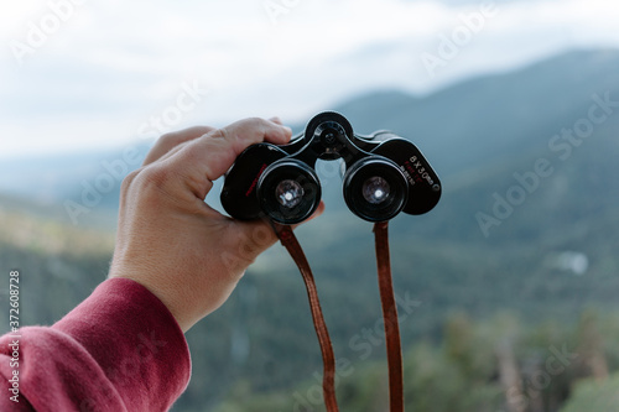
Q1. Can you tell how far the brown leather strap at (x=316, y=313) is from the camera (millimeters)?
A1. 639 millimeters

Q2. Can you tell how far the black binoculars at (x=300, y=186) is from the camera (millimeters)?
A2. 641 millimeters

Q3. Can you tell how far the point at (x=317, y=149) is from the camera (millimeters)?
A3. 696 millimeters

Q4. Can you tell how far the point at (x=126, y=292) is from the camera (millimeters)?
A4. 560 millimeters

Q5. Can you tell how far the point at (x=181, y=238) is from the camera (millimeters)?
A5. 608 millimeters

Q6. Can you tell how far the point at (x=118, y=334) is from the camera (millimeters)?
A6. 531 millimeters

